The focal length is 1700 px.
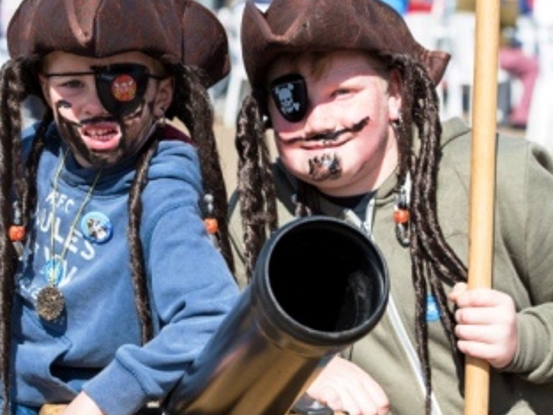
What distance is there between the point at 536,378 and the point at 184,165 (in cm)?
69

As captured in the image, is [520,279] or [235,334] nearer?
[235,334]

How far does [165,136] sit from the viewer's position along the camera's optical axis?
2.96m

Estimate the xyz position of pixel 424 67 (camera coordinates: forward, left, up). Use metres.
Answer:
(2.93, -0.26, 0.24)

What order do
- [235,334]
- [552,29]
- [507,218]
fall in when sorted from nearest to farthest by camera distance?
1. [235,334]
2. [507,218]
3. [552,29]

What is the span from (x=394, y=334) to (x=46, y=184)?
0.66 meters

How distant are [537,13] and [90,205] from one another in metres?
17.4

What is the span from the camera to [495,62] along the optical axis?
8.34 feet

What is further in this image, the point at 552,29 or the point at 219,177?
the point at 552,29

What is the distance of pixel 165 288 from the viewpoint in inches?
107

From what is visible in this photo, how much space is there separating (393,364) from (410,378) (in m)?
0.04

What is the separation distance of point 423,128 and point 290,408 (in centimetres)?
71

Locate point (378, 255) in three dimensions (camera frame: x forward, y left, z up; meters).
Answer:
(2.18, -0.13, -0.06)

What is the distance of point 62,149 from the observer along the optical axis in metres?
3.03

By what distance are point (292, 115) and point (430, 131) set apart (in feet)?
0.79

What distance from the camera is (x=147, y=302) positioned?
2.79 m

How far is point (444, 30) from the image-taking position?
15.5m

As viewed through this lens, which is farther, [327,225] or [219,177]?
[219,177]

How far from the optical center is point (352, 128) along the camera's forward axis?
2.87 meters

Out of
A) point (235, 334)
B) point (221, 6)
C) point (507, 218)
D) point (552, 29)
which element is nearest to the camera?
point (235, 334)

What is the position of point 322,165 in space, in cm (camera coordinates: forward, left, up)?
(288, -8, 7)

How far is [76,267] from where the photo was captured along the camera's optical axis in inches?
113

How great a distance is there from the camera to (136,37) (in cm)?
282
